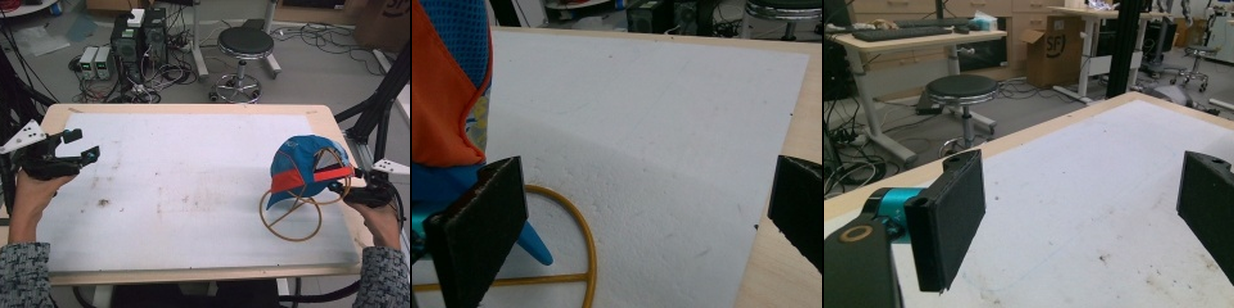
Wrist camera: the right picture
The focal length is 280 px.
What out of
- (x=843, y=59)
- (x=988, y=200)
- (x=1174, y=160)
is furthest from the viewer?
(x=843, y=59)

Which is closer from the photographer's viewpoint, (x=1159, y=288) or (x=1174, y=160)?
(x=1159, y=288)

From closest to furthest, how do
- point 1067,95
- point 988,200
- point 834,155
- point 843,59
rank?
point 988,200 < point 834,155 < point 843,59 < point 1067,95

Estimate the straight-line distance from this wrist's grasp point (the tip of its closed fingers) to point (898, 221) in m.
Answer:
0.07

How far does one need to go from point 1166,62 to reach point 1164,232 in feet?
12.81

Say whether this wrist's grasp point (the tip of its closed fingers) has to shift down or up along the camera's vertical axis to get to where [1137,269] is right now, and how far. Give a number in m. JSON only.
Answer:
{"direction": "down", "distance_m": 0.110}

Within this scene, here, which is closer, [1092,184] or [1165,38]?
[1092,184]

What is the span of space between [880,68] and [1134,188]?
5.650 ft

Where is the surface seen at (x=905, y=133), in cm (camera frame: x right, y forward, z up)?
(-79.1, 187.2, 13.7)

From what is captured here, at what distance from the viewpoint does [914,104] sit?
2.28m

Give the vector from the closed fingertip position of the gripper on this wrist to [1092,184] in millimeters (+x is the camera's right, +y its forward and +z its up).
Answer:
(73, 287, -36)

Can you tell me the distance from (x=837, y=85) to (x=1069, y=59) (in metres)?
1.90

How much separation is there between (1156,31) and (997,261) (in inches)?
152.54

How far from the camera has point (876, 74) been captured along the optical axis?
5.201ft

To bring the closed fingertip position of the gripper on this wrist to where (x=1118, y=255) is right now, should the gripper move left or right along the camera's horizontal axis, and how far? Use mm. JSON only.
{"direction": "right", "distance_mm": 75}

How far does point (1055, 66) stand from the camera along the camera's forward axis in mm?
2658

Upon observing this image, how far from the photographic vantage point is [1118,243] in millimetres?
305

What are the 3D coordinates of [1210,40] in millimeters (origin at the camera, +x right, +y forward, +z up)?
(2822, 4052, 1769)

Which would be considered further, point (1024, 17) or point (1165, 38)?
point (1165, 38)

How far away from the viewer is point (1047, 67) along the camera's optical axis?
262.1 cm

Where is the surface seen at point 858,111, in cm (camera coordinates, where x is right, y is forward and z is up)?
(-114.1, 197.1, 28.9)

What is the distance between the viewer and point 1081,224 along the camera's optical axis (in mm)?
331

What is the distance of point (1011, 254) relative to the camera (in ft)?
0.96

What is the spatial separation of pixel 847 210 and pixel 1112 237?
1.042 ft

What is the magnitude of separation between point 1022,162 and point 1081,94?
2.13 meters

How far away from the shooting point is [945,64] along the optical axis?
6.119ft

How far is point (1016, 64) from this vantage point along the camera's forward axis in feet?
9.54
